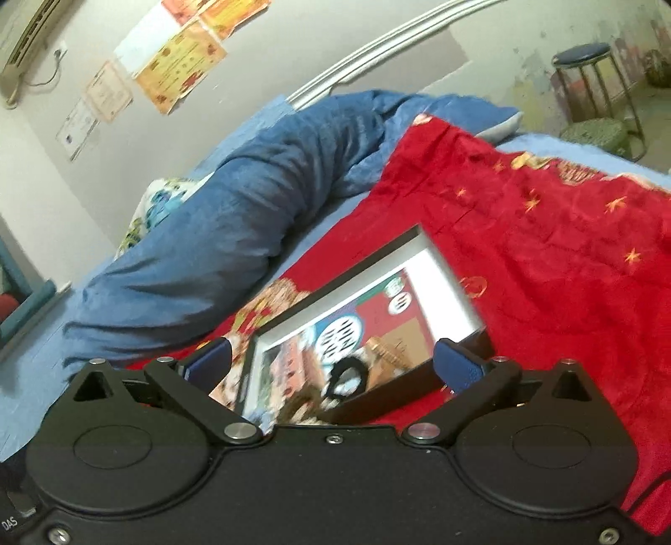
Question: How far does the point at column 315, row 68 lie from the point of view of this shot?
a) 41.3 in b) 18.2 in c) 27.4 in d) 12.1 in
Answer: a) 41.3 in

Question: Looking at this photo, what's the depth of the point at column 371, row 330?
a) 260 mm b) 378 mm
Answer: b) 378 mm

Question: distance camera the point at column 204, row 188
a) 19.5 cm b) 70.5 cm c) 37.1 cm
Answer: b) 70.5 cm

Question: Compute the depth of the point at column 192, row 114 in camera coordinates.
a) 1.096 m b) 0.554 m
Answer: a) 1.096 m

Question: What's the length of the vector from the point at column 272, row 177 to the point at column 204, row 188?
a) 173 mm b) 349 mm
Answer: a) 173 mm

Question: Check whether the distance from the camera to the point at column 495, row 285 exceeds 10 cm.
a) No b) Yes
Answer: b) Yes

